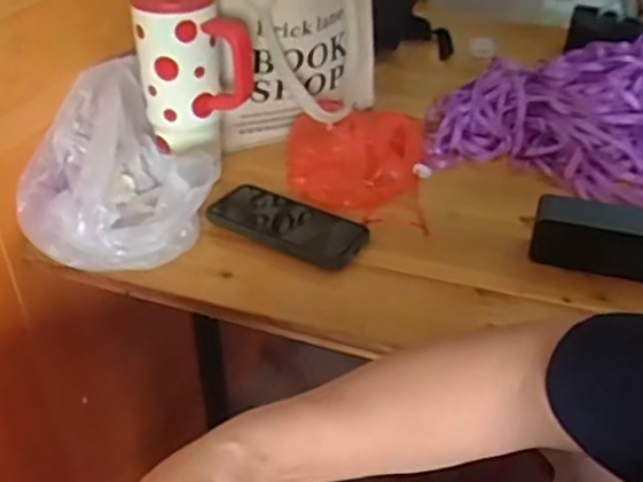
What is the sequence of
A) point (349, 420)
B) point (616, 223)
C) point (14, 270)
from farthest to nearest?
point (14, 270)
point (616, 223)
point (349, 420)

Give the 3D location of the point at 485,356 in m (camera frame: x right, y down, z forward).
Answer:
(0.097, 0.068, 0.411)

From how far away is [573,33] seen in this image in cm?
113.2

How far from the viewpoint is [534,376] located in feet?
1.357

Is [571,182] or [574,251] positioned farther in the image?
[571,182]

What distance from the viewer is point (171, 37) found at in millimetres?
680

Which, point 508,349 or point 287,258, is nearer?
point 508,349

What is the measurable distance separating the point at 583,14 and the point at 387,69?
0.335 metres

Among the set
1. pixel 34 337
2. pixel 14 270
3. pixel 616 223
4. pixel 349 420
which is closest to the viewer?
pixel 349 420

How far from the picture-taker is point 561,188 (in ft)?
2.665

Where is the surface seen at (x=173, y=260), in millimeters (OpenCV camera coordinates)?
(-146, 19, 683)

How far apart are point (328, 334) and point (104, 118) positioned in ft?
1.056

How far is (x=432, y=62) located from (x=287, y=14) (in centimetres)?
41.7

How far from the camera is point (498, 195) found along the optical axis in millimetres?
801

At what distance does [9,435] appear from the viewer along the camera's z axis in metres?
0.786

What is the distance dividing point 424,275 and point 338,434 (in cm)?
31.0

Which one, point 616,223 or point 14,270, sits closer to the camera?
point 616,223

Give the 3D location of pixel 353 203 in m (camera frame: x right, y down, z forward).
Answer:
(0.036, -0.042, 0.779)

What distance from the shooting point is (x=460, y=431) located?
41.5 cm

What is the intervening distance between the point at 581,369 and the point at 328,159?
19.31 inches

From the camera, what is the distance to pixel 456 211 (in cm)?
77.3

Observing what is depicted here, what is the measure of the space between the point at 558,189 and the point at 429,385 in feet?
1.584

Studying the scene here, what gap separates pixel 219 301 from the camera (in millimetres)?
646
